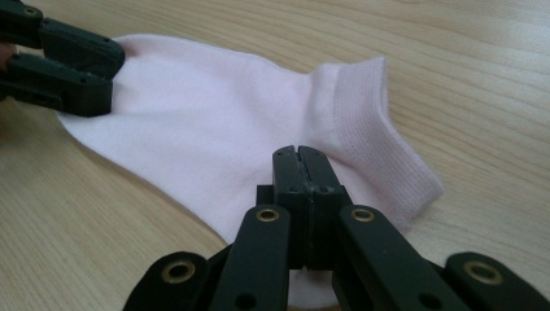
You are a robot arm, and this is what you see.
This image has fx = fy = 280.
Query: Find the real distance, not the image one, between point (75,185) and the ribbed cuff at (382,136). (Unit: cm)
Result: They're about 14.3 centimetres apart.
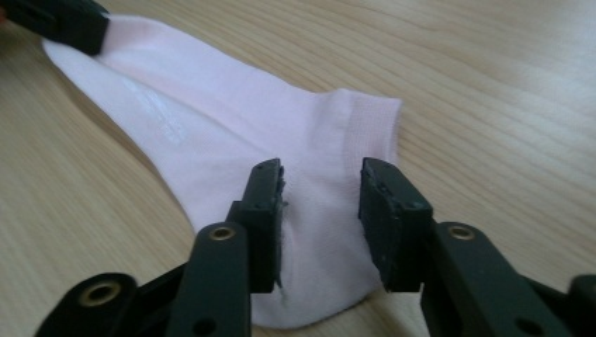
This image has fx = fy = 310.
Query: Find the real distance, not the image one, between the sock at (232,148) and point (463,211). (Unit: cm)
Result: They're about 8.4 centimetres apart.
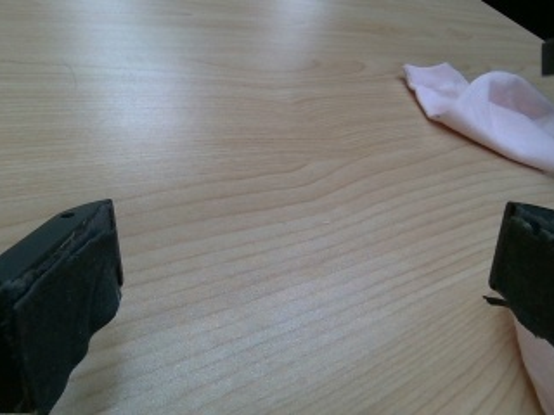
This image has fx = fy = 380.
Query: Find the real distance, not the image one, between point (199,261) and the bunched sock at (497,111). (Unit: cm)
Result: They're about 24.1 centimetres apart.
